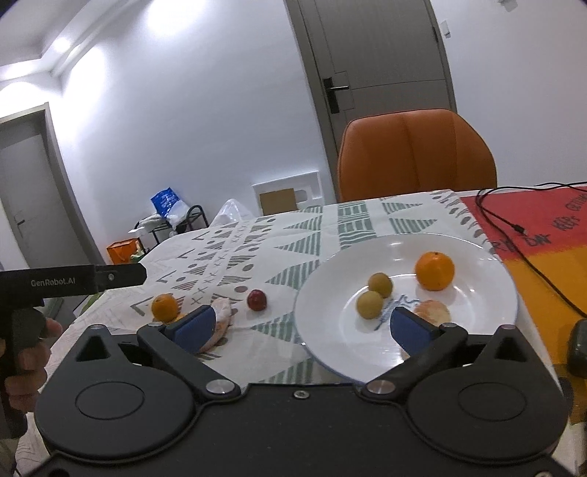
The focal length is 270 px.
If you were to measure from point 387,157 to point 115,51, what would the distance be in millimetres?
2328

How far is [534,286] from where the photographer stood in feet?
0.715

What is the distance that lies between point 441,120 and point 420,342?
801mm

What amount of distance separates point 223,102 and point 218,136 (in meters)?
0.242

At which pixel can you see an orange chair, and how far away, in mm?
(416, 154), 728 mm

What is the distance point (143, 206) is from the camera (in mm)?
2067

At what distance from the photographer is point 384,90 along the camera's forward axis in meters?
1.411

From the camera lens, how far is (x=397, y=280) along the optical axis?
0.946ft

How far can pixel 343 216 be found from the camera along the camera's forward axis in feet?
1.625

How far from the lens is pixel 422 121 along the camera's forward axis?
70.7 centimetres

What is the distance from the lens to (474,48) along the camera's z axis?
853mm

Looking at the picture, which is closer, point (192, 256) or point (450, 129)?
point (192, 256)

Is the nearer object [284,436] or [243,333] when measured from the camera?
[284,436]

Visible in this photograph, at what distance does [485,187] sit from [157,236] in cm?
234.0

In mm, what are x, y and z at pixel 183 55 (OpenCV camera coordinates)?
(-821, -1301, 1448)

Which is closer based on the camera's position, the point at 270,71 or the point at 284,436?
the point at 284,436

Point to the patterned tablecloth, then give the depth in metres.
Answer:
(293, 235), 0.470 metres

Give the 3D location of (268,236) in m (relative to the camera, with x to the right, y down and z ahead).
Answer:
(-0.061, -0.011, 0.495)

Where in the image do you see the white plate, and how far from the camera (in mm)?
(477, 257), 239 mm

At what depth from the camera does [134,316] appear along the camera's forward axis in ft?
1.155
